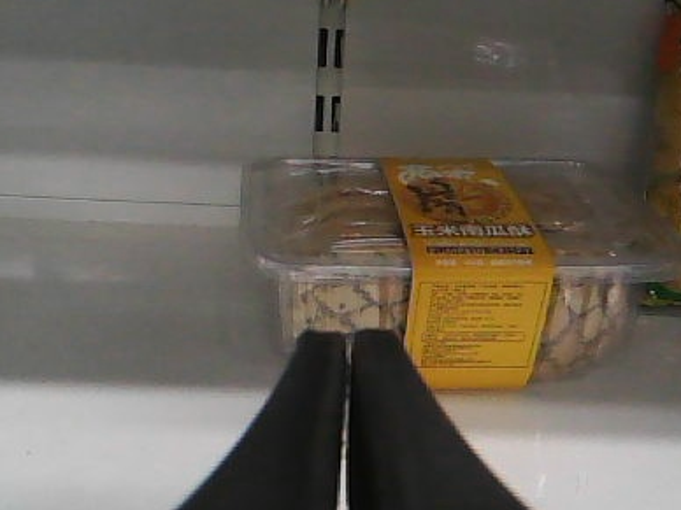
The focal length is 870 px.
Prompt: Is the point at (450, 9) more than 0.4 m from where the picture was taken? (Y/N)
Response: Y

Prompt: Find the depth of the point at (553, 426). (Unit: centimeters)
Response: approx. 46.9 cm

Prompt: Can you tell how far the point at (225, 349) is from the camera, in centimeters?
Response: approx. 52.1 cm

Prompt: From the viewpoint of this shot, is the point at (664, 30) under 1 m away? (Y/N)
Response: Y

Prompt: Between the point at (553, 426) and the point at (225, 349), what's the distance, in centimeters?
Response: approx. 19.1 cm

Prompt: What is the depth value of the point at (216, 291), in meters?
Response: approx. 0.579 m

